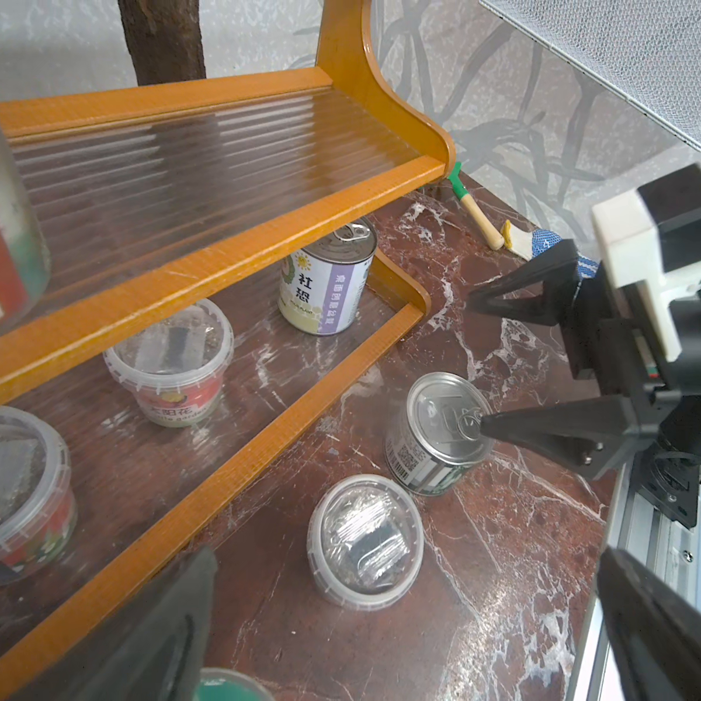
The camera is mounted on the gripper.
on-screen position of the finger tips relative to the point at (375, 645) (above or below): above
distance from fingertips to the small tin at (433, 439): 195 mm
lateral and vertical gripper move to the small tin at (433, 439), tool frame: right 23 mm / down 98 mm
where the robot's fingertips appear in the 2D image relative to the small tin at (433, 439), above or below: below
